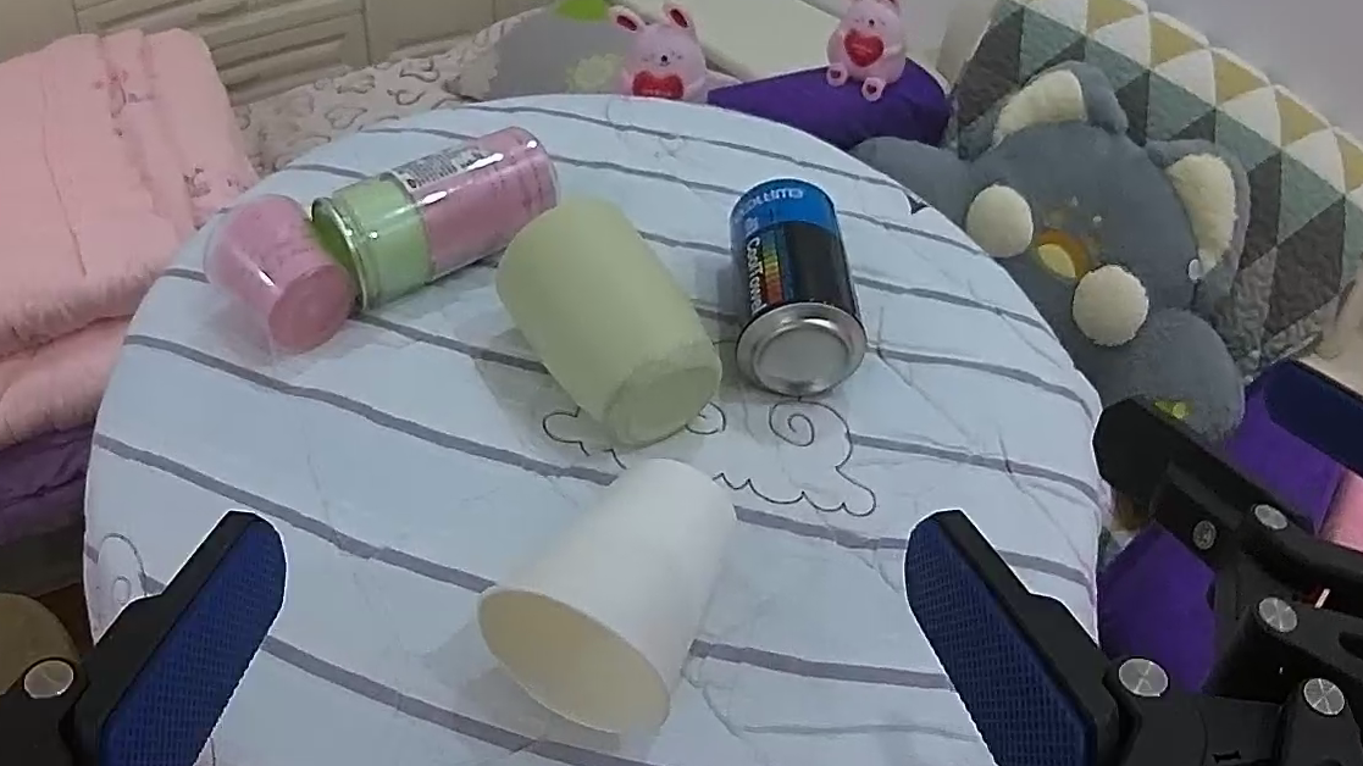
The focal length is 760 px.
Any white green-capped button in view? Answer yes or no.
no

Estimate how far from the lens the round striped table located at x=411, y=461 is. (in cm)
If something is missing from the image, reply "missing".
33.3 centimetres

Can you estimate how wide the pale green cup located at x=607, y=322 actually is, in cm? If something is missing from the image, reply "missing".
7.1 centimetres

